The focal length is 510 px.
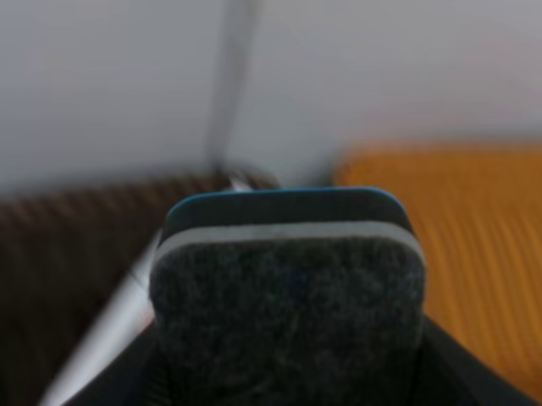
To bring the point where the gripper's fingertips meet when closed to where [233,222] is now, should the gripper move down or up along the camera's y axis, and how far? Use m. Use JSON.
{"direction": "up", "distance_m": 0.027}

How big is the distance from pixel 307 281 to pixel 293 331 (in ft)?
0.034

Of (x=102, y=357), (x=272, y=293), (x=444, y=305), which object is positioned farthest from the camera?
(x=444, y=305)

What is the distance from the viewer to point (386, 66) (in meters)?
0.427

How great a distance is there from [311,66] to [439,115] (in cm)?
13.7

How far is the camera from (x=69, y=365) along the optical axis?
303 mm

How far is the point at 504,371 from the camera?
377mm

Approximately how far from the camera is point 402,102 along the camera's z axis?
1.486ft

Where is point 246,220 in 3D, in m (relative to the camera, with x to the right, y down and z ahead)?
(-0.005, 0.003, 0.090)

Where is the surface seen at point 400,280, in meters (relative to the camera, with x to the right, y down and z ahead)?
(0.021, 0.012, 0.086)

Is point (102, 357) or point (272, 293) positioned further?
point (102, 357)

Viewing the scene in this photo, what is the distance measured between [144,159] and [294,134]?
5.06 inches

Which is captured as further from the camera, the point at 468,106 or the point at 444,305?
the point at 468,106

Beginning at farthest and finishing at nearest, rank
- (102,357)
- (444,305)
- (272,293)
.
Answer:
(444,305), (102,357), (272,293)

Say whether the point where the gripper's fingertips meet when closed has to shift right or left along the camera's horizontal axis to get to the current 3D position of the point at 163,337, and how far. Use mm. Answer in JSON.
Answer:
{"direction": "left", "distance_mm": 23}

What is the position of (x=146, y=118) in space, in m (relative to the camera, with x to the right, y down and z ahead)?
(-0.102, -0.069, 0.407)

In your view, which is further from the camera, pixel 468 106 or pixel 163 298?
pixel 468 106

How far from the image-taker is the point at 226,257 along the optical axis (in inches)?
3.31

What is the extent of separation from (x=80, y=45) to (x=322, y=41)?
17.8 cm

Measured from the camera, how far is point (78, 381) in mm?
290

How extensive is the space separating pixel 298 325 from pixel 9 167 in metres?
0.378

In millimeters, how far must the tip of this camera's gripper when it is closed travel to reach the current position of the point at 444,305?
296

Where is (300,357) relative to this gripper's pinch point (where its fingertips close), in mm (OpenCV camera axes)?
(1, -3, -31)

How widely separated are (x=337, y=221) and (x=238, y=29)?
325 mm

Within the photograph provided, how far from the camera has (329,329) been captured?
90mm

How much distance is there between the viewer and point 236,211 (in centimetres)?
9.3

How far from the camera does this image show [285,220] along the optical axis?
0.089 meters
